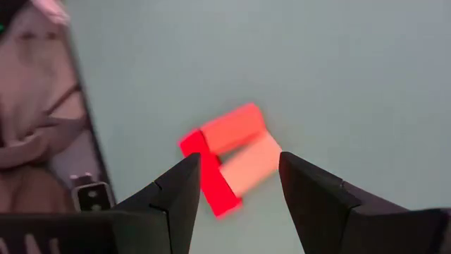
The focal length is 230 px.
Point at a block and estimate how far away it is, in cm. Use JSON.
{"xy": [246, 169], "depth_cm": 21.8}
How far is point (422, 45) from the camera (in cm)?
17.4
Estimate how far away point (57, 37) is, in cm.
40.3
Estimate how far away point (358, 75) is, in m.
0.193
